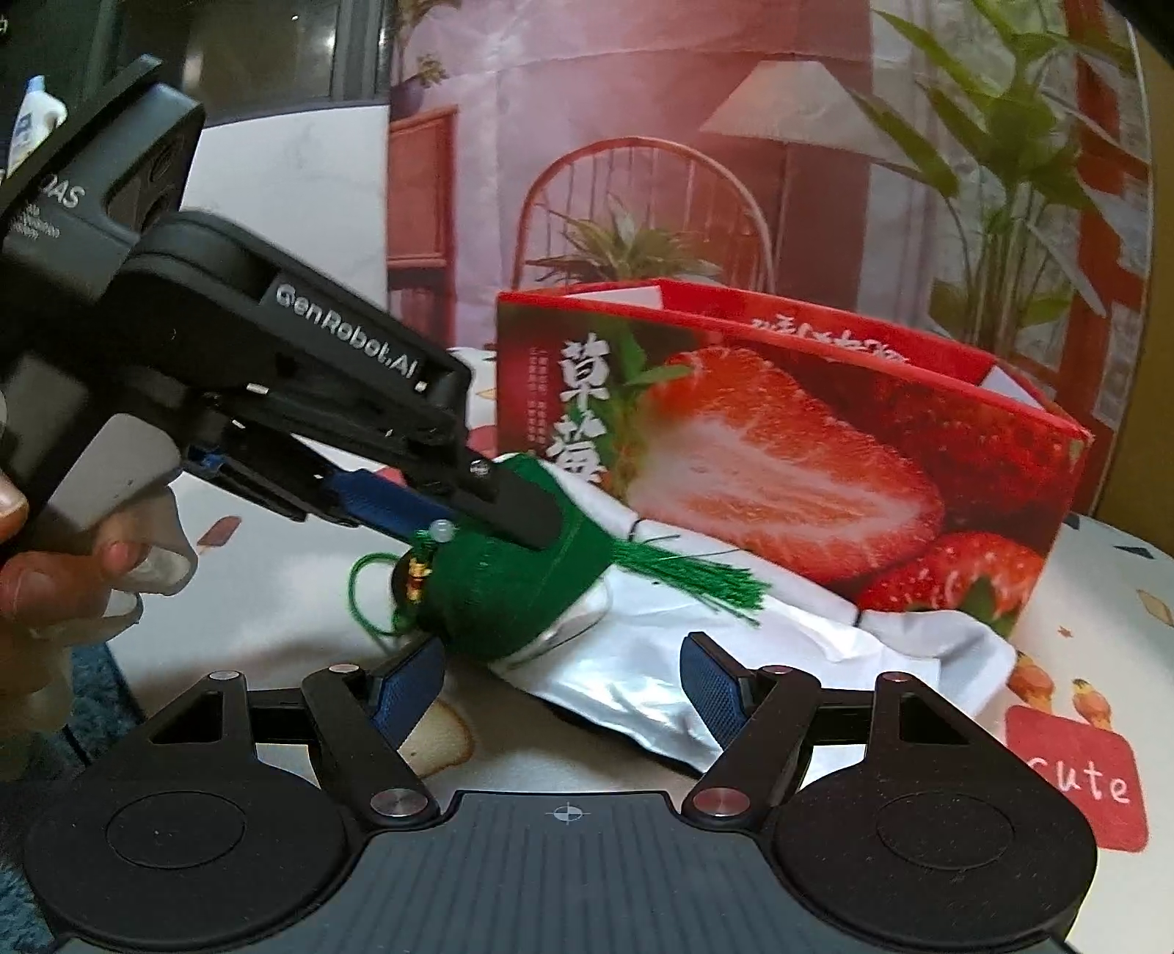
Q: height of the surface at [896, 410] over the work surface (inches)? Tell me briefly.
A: It's 4.3 in up.
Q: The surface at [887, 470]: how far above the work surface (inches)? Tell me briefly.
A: Its height is 3.3 in.
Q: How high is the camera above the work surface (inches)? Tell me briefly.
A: The camera is at 6.5 in.
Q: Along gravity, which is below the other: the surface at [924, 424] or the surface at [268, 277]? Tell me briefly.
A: The surface at [924, 424] is lower.
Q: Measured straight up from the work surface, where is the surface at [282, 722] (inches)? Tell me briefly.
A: Its height is 3.7 in.
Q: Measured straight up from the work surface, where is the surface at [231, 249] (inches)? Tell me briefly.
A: It's 6.5 in up.
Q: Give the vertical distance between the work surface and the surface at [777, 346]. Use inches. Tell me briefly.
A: It's 4.9 in up.
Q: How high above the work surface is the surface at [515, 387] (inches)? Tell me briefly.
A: Its height is 3.0 in.
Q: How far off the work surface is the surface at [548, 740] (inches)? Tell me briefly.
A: Its height is 0.0 in.
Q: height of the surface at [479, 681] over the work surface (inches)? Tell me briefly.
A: It's 0.0 in up.
